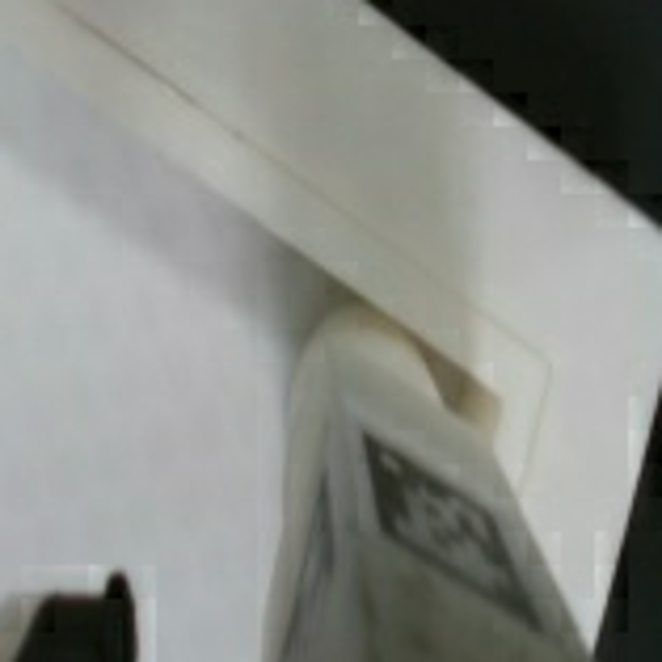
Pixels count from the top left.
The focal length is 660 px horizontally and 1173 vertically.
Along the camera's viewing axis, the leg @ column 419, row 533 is 7 cm out.
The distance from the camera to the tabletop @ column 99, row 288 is 14 cm.
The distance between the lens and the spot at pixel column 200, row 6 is 11 cm.
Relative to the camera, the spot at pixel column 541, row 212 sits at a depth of 12 cm.
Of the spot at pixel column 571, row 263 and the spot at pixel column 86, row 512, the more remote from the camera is the spot at pixel column 86, row 512.
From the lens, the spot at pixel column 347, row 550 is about 6 cm away.
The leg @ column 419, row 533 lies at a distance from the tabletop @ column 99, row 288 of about 9 cm.
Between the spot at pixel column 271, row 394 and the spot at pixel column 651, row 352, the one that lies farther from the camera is the spot at pixel column 271, row 394.
